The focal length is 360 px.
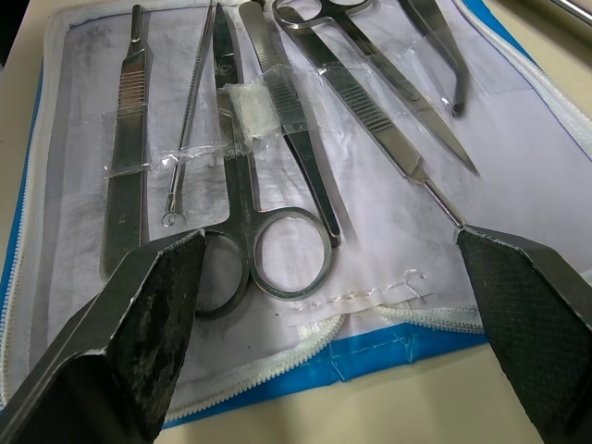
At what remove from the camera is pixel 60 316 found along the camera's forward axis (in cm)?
8.7

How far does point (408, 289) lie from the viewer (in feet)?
0.286

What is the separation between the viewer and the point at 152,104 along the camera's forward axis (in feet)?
0.402

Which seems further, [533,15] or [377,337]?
[533,15]

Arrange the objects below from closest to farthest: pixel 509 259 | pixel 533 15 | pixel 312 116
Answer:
pixel 509 259 < pixel 312 116 < pixel 533 15

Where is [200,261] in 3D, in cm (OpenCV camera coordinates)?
(-2.4, 1.1, 9.3)

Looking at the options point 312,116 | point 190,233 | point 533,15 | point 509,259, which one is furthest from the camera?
point 533,15

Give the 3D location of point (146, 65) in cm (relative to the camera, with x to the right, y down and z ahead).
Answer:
(-5.5, -5.7, 13.3)

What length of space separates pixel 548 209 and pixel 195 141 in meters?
0.102

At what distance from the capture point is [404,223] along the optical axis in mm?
96

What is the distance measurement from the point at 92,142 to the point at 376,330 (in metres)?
0.102

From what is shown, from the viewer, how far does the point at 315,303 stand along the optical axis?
8.7cm

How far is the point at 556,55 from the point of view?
0.125 meters

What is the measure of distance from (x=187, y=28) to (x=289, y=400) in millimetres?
139

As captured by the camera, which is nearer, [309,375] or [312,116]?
[309,375]

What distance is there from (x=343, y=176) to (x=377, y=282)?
33 millimetres

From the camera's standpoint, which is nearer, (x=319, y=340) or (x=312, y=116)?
(x=319, y=340)

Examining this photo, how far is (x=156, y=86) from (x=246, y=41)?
0.038 meters

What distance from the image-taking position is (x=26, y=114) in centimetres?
12.6

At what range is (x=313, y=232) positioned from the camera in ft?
0.314

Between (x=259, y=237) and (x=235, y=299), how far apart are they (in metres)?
0.017

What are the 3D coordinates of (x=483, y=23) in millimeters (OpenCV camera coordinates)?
(72, -76, 138)

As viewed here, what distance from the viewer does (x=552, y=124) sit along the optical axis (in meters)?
0.107
